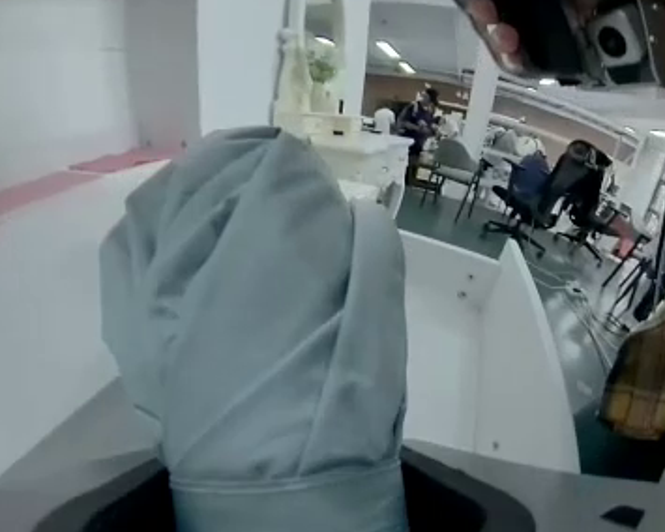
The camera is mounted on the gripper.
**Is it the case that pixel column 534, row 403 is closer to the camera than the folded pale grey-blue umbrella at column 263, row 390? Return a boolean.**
False

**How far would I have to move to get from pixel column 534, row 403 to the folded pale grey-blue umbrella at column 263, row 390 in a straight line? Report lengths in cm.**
19.1 cm.

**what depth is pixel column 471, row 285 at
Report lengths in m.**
0.412 m.

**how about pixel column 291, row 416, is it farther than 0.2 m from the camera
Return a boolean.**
False

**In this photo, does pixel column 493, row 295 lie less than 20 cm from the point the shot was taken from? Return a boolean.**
False

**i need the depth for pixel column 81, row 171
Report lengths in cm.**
40.6 cm.

